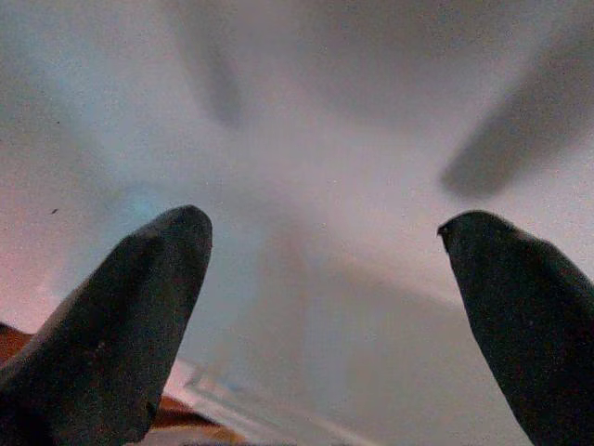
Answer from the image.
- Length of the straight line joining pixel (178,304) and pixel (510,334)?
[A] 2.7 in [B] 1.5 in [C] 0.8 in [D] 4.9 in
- A
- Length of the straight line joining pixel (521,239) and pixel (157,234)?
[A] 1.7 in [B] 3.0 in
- B
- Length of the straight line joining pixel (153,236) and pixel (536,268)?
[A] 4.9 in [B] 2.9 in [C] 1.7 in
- B
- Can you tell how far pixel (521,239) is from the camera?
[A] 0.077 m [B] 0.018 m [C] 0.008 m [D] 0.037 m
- A
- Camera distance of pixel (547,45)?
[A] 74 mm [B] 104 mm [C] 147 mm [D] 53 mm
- A
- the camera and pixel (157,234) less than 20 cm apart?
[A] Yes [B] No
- A
